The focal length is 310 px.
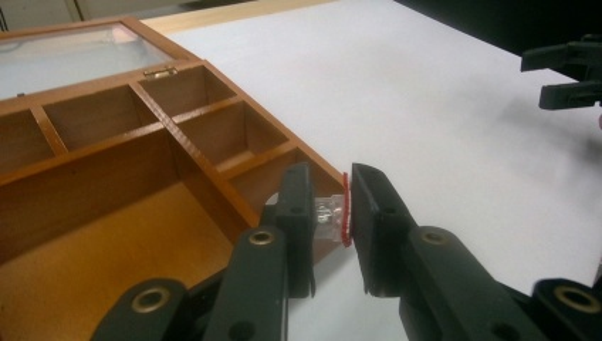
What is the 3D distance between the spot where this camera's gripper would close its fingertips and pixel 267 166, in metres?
0.097

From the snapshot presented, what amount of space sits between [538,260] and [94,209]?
332 mm

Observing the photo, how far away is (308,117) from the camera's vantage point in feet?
1.058

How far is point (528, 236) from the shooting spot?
10.13 inches

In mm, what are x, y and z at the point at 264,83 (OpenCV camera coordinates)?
(-42, -101, 353)

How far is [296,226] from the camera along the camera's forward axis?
0.246 ft

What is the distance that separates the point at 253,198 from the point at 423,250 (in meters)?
0.163

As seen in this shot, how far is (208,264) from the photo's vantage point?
19.9 cm

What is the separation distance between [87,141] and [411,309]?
0.867 ft

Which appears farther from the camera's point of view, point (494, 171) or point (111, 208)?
point (494, 171)

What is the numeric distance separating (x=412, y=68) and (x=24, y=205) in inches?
17.22

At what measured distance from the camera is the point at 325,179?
0.676 feet

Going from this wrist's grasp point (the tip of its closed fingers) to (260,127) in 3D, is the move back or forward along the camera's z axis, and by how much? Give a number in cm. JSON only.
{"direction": "forward", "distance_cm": 12.8}

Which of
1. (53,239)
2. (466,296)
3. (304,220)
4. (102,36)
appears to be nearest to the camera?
(466,296)

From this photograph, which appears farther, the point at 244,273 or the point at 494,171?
the point at 494,171

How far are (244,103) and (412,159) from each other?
17.0cm

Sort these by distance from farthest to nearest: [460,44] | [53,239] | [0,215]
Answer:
[460,44]
[53,239]
[0,215]

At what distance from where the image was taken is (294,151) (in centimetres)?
21.4

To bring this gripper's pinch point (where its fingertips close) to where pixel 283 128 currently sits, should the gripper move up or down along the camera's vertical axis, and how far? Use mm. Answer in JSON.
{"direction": "up", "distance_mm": 38}

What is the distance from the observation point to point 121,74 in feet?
0.821

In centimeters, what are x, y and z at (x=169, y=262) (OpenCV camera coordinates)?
(-8.4, 5.8, 19.7)

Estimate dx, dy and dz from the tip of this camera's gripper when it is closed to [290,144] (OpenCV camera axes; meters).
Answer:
(-0.017, -0.026, 0.101)

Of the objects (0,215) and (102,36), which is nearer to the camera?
(0,215)

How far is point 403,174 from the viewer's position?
0.939 ft

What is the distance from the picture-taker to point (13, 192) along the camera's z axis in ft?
0.552

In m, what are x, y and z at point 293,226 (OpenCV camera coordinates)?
(-0.002, 0.014, 0.075)

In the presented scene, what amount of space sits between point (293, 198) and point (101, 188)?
17.4 centimetres
